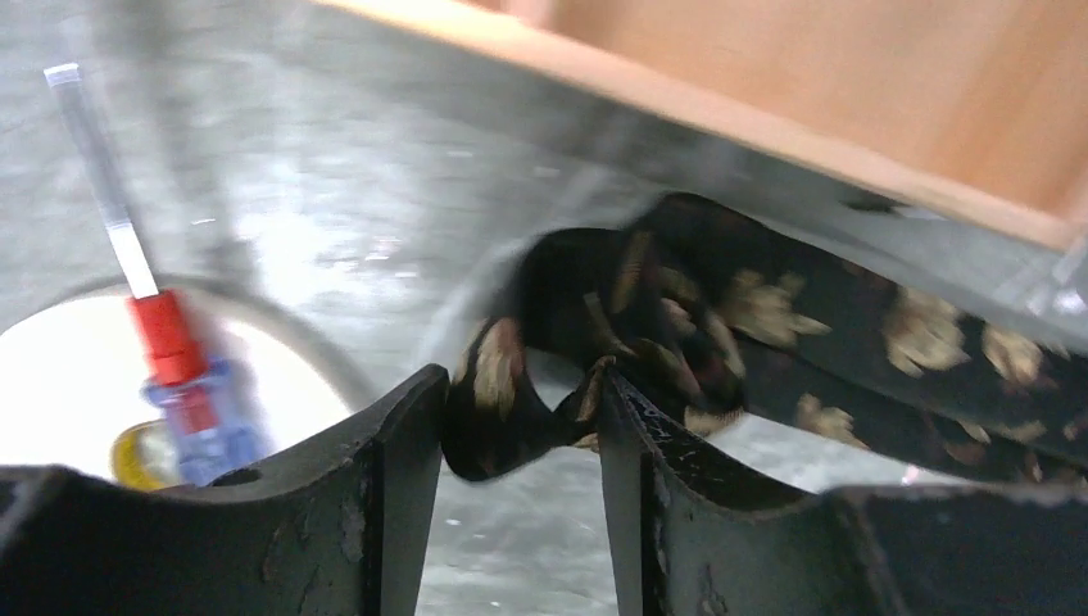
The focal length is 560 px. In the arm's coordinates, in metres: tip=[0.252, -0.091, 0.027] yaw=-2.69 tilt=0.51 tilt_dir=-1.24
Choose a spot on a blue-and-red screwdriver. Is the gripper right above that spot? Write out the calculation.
Blue-and-red screwdriver: at (190, 392)
Spot straight below the gripper: (519, 376)
Offset right in the picture ≈ -0.085 m
Offset up in the picture ≈ -0.001 m
Picture right, in the arm's axes = (cos(yaw), sin(yaw)) = (cos(-2.69), sin(-2.69)) = (-0.900, -0.436)
Picture up, in the arm's axes = (-sin(yaw), cos(yaw)) = (0.436, -0.900)
Move = offset right * picture right + offset up * picture up = -0.085 * (-0.900, -0.436) + (-0.001) * (0.436, -0.900) = (0.076, 0.038) m
Goal = tip + move = (0.252, -0.091) + (0.076, 0.038) = (0.328, -0.053) m
Distance to move = sqrt(0.076^2 + 0.038^2) = 0.085 m
Lined up (within 0.02 m)? 0.085 >= 0.02, so no
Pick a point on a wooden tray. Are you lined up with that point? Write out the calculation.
Wooden tray: at (916, 96)
Spot straight below the gripper: (519, 376)
Offset right in the picture ≈ 0.100 m
Offset up in the picture ≈ 0.071 m
Picture right, in the arm's axes = (cos(yaw), sin(yaw)) = (cos(-2.69), sin(-2.69)) = (-0.900, -0.436)
Picture up, in the arm's axes = (-sin(yaw), cos(yaw)) = (0.436, -0.900)
Move = offset right * picture right + offset up * picture up = 0.100 * (-0.900, -0.436) + 0.071 * (0.436, -0.900) = (-0.059, -0.107) m
Goal = tip + move = (0.252, -0.091) + (-0.059, -0.107) = (0.193, -0.198) m
Distance to move = sqrt((-0.059)^2 + (-0.107)^2) = 0.122 m
Lined up (within 0.02 m)? 0.122 >= 0.02, so no
